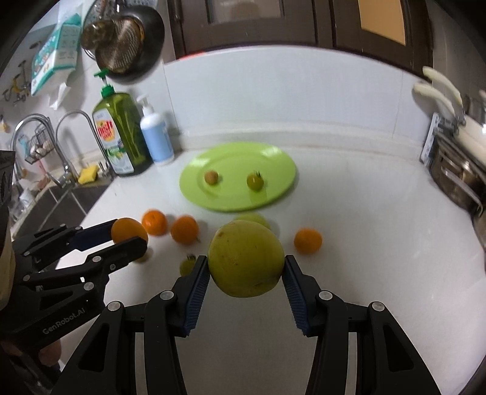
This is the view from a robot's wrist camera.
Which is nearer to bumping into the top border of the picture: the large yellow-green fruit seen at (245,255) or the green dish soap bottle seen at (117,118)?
The green dish soap bottle.

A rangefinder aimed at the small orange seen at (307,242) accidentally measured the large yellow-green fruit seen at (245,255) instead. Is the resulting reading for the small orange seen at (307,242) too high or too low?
Too low.

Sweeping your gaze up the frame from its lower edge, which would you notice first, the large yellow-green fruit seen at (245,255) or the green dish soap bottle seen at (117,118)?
The large yellow-green fruit.

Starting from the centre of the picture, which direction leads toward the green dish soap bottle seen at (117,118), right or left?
Left.

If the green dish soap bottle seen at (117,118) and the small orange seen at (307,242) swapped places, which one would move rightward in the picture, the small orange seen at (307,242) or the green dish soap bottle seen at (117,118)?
The green dish soap bottle.

